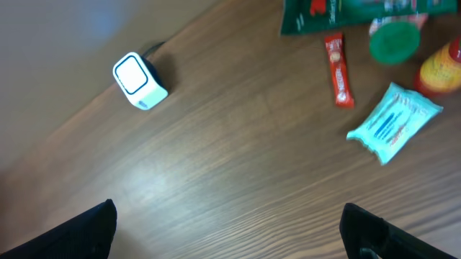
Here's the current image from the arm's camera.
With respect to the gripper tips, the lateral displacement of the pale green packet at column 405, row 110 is 0.302 m right.
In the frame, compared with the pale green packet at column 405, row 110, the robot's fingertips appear lower.
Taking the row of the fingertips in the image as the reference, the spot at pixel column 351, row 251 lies below it.
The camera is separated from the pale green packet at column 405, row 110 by 0.396 m.
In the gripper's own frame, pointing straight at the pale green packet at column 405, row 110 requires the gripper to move down.
